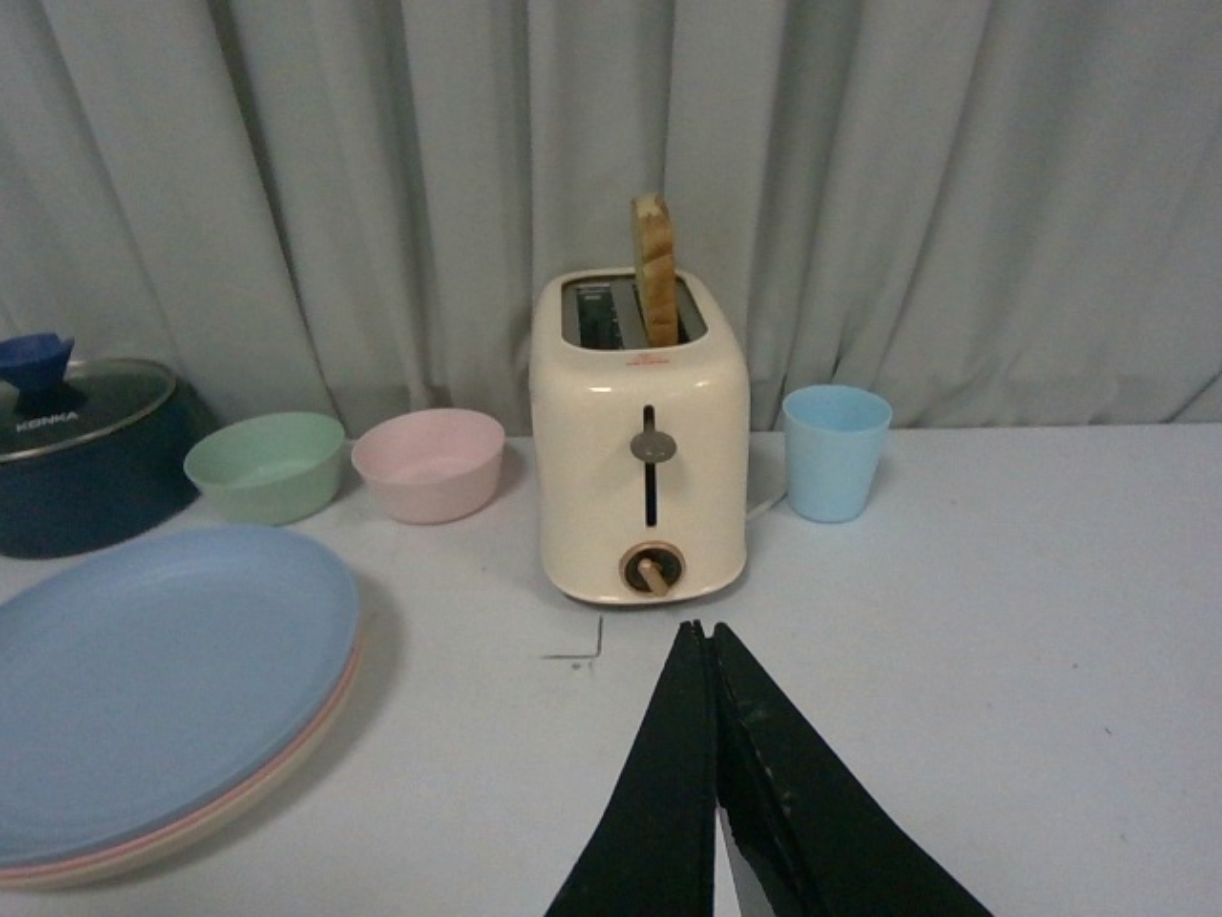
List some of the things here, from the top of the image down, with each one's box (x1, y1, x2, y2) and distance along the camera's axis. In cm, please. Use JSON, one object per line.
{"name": "gray curtain", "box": [0, 0, 1222, 436], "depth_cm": 56.0}
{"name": "bread slice", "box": [632, 193, 680, 348], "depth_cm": 44.6}
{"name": "cream toaster", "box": [529, 267, 748, 606], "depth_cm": 39.4}
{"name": "dark blue pot", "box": [0, 359, 216, 558], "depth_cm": 53.7}
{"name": "blue cup", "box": [783, 384, 892, 523], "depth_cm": 51.6}
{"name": "pink bowl", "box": [351, 409, 506, 523], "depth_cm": 63.8}
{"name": "green bowl", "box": [183, 413, 346, 525], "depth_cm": 64.2}
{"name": "blue plate", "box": [0, 525, 359, 869], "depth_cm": 43.7}
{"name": "pink plate", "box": [0, 642, 359, 890], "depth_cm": 32.9}

